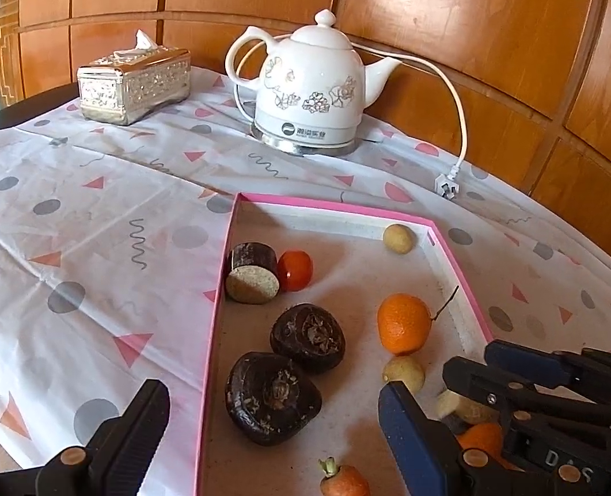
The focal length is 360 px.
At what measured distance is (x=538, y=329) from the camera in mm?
289

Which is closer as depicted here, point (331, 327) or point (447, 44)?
point (331, 327)

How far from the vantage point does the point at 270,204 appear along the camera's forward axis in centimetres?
30.1

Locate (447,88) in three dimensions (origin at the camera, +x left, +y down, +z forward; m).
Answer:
(-0.219, -0.247, 0.472)

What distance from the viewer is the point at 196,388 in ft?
0.591

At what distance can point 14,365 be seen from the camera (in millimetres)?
159

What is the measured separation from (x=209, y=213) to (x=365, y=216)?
0.460 ft

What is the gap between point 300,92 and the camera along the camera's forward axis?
403 mm

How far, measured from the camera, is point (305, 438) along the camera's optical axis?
16.8 centimetres

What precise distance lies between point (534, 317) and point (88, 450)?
37.4cm

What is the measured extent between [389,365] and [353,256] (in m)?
0.117

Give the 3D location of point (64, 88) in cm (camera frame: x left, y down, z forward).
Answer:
(52.0, -38.0, 59.8)

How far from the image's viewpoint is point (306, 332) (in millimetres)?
198

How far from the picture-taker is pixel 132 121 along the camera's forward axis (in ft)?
1.528

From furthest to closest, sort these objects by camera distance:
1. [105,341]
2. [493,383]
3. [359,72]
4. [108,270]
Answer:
[359,72] > [108,270] > [105,341] > [493,383]

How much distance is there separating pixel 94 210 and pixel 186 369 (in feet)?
0.647

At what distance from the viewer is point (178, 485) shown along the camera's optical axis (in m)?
0.136

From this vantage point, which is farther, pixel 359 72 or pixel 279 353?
pixel 359 72

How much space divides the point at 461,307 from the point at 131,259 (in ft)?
0.850

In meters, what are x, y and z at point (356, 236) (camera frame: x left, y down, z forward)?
(-0.047, -0.011, 0.322)

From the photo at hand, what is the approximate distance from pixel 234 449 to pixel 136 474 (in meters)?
0.097

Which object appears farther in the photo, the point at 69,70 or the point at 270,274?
the point at 69,70

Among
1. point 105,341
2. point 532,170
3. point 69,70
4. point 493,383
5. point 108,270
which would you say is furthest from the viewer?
point 69,70
